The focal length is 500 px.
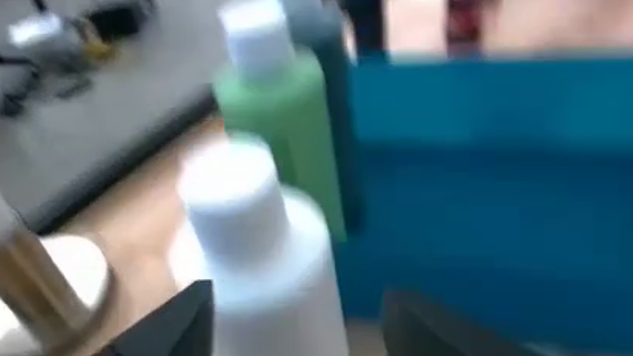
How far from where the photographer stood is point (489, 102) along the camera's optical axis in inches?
14.40

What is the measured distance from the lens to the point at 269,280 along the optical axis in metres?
0.135

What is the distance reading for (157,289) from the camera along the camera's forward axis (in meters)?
0.318

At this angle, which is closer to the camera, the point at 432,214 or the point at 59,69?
the point at 432,214

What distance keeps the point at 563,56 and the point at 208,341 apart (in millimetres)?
322

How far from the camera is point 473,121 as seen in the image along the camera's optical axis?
37.7 cm

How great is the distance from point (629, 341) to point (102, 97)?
2730 mm

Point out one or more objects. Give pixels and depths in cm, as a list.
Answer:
- white bottle (272, 295): 13.3 cm

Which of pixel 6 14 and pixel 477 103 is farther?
pixel 6 14

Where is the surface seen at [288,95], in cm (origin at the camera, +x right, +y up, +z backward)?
(-1.3, 3.5, -21.4)

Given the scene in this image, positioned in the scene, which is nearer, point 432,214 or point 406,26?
point 432,214

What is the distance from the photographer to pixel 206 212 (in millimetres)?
124

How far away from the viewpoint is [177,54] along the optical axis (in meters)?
2.844

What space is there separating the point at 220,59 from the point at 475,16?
7.896 ft

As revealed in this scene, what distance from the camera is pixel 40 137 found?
2.359m

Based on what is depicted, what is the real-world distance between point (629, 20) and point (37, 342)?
563 millimetres

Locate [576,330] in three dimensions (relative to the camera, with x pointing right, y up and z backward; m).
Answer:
(0.115, -0.069, -0.233)

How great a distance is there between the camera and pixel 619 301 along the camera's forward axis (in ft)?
0.697
